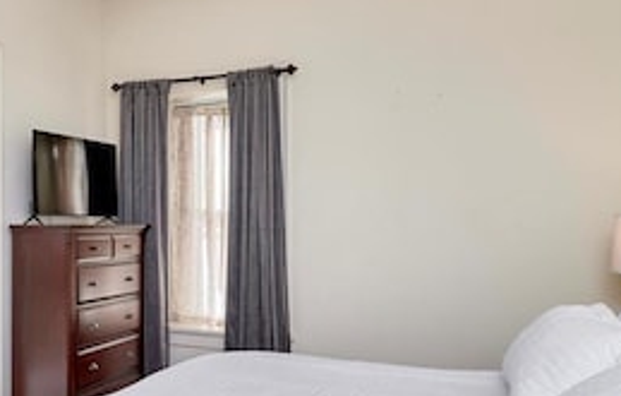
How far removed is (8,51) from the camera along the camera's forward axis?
3.56m

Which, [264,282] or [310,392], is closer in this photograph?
[310,392]

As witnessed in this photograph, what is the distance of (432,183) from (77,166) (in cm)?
203

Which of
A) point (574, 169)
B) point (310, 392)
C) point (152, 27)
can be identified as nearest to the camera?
point (310, 392)

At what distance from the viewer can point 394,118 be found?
13.0ft

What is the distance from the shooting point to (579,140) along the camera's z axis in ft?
12.3

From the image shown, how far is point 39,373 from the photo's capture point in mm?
3382

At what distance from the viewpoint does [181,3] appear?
4.36m

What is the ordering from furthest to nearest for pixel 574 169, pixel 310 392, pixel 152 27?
pixel 152 27 > pixel 574 169 > pixel 310 392

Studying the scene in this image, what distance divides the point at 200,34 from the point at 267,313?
5.95 ft

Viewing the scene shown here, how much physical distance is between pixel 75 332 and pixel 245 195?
51.5 inches

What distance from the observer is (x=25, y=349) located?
3429 mm

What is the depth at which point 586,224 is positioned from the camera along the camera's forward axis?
372 centimetres

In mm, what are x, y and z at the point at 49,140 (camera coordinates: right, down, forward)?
(-1501, -334, 3647)

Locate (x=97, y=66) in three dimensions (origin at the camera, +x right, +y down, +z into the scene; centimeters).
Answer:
(-147, -91, 444)

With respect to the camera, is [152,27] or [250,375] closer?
[250,375]

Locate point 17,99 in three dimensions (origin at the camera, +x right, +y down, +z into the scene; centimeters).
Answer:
(-169, -57, 364)

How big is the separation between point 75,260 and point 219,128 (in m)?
1.35

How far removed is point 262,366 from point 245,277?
4.91 feet

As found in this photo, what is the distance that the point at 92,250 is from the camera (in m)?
3.57

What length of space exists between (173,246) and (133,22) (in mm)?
1549

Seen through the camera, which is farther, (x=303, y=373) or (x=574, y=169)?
(x=574, y=169)

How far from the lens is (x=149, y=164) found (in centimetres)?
428
